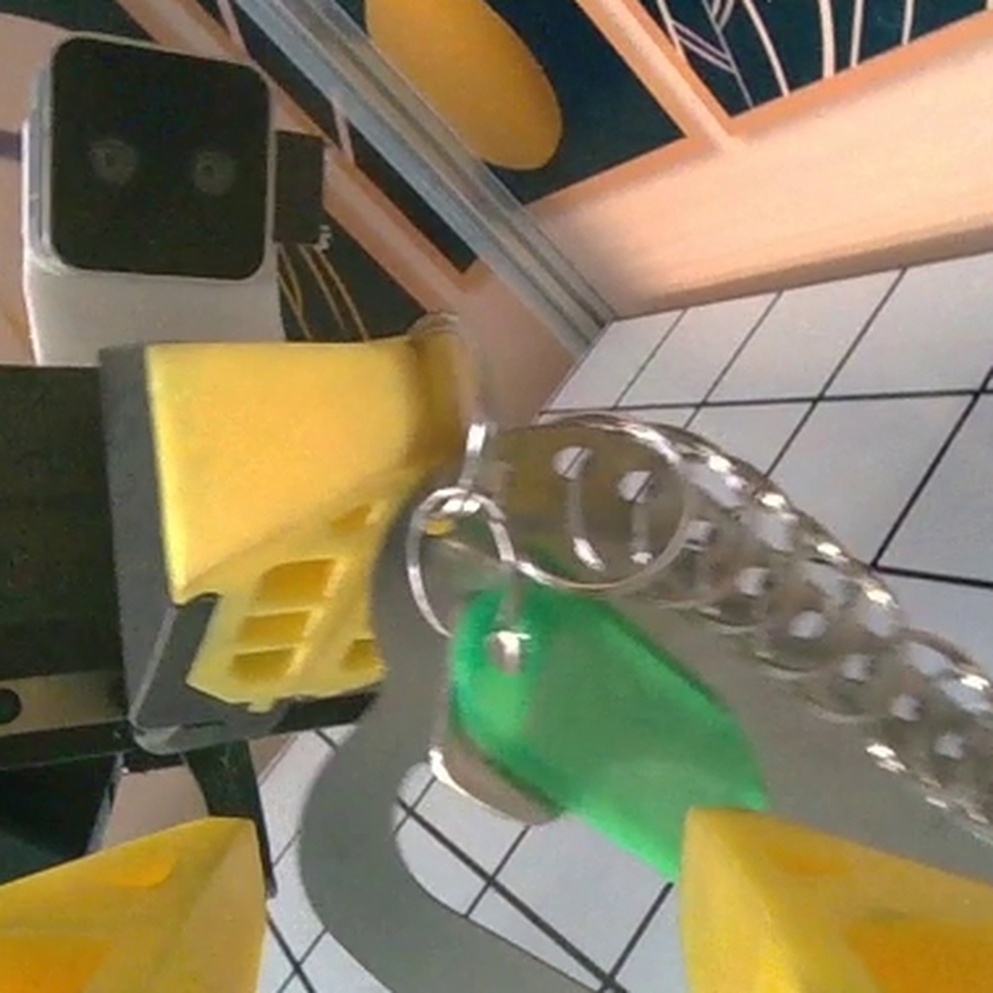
the green key range from camera: 0.11 metres
the green key side relative to gripper (left/right): Right
